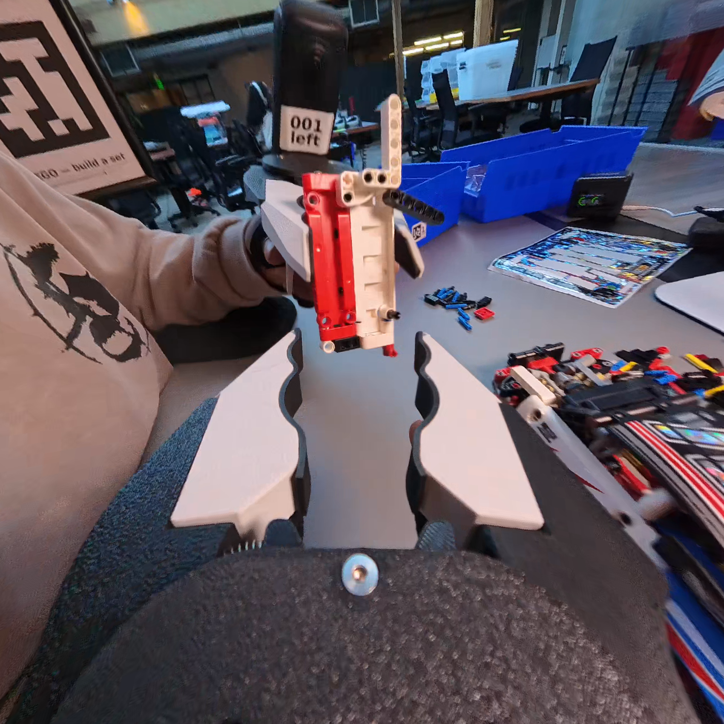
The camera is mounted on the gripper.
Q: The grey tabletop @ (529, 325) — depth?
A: Roughly 32 cm.
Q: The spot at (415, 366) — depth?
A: Roughly 13 cm.
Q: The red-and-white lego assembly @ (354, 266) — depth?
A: Roughly 16 cm.
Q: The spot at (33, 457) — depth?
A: Roughly 18 cm.
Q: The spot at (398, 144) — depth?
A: Roughly 15 cm.
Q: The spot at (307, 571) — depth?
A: Roughly 5 cm.
